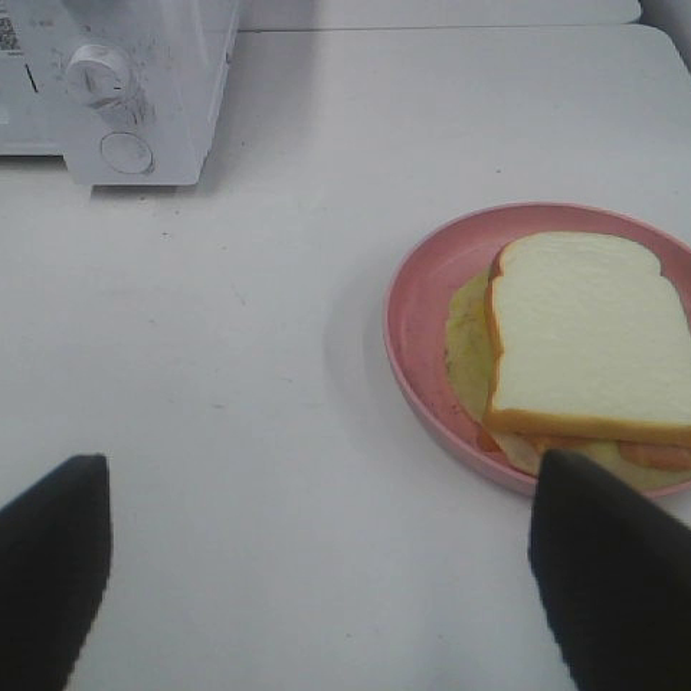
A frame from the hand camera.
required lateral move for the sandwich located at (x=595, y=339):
right
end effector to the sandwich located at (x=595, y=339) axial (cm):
25
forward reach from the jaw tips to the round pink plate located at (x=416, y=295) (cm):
33
